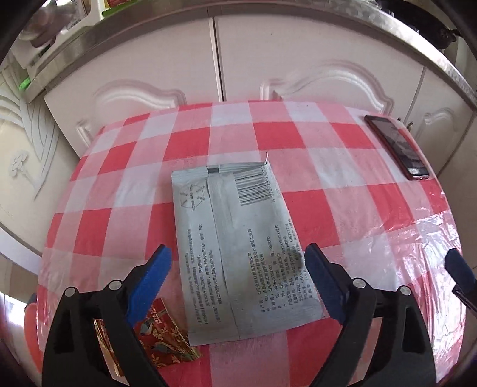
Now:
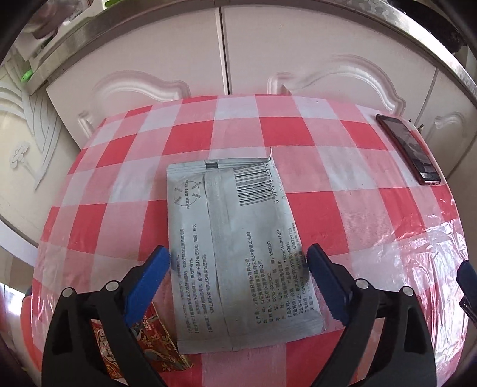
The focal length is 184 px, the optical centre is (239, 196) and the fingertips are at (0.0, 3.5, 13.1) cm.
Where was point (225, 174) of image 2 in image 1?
[226, 178]
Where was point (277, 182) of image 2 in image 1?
[273, 183]
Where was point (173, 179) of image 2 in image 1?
[178, 184]
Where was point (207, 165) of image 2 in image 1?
[208, 171]
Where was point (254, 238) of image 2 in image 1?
[254, 234]
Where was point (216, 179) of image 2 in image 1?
[218, 182]
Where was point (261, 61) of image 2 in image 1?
[253, 68]
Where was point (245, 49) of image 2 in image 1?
[237, 57]
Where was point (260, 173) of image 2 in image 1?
[258, 175]
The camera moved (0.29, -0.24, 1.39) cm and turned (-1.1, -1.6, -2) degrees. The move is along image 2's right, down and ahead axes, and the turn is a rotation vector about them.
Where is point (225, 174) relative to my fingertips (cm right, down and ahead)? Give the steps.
Same point in image 1: (226, 178)
Lens distortion: small
Corrected for the turn = (226, 178) rotated by (1.1, 1.6, 2) degrees = (232, 174)
Parallax in x = 232 - 225 = 7 px, too small to triangulate
Estimated depth: about 14.2 cm
Right of the camera = (x - centre x) * depth / focal length = (225 - 239) * 14.2 / 184 = -1.1 cm
Down from the camera = (y - centre y) * depth / focal length = (174 - 196) * 14.2 / 184 = -1.7 cm
Offset = (right, down, depth) - fingertips = (-1.1, -1.7, 14.2) - (0.0, 3.5, 13.1) = (-1.1, -5.2, 1.1) cm
Between the fingers? no
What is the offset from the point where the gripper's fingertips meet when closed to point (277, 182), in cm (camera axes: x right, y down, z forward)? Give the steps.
Same point in image 1: (273, 183)
Lens distortion: small
Corrected for the turn = (273, 183) rotated by (1.1, 1.6, 2) degrees = (279, 181)
Parallax in x = 279 - 277 = 2 px, too small to triangulate
Estimated depth: about 13.7 cm
Right of the camera = (x - centre x) * depth / focal length = (277 - 239) * 13.7 / 184 = 2.8 cm
Down from the camera = (y - centre y) * depth / focal length = (182 - 196) * 13.7 / 184 = -1.0 cm
Offset = (right, down, depth) - fingertips = (2.8, -1.0, 13.7) - (0.0, 3.5, 13.1) = (2.8, -4.5, 0.6) cm
Between the fingers? no
